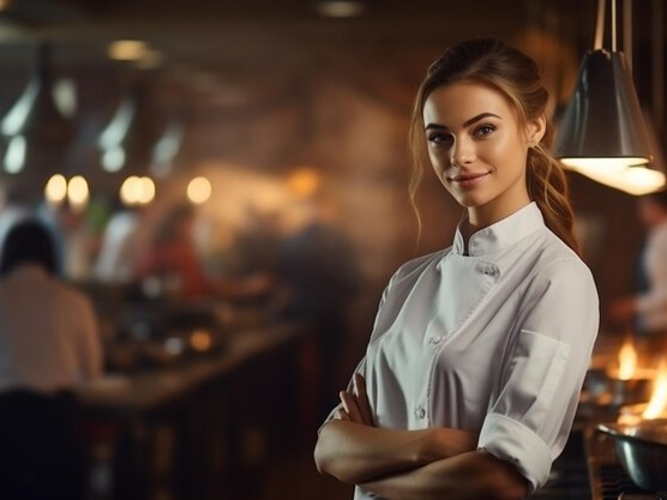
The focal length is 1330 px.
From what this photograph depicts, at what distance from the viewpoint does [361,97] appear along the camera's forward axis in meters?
12.7

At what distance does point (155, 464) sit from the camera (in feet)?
21.9

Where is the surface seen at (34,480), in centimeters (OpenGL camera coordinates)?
(-131, -101, -581)

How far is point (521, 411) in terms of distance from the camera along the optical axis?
189cm

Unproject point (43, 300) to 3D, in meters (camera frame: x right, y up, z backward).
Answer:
(-1.28, -0.22, -5.89)

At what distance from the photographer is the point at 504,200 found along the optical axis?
2.08 meters

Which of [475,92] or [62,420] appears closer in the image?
[475,92]

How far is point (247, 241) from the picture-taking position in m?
13.2

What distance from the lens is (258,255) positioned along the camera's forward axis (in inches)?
519

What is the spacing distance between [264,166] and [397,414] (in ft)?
36.1

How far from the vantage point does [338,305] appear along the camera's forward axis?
12.7 m

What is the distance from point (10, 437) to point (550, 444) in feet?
13.9

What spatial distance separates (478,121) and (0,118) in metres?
12.2

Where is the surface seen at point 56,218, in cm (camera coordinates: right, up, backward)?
(-255, 29, -1225)

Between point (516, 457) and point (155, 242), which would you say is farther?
point (155, 242)

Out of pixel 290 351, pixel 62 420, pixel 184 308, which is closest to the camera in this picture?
pixel 62 420

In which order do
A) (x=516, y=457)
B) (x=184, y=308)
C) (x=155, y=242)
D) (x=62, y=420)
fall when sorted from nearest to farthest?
(x=516, y=457)
(x=62, y=420)
(x=184, y=308)
(x=155, y=242)

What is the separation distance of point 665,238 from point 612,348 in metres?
2.47

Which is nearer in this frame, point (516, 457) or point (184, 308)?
point (516, 457)

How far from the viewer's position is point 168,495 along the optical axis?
679cm

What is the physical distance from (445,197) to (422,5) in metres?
1.93

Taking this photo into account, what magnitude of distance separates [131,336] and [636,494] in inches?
223

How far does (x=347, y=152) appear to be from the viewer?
1275 cm
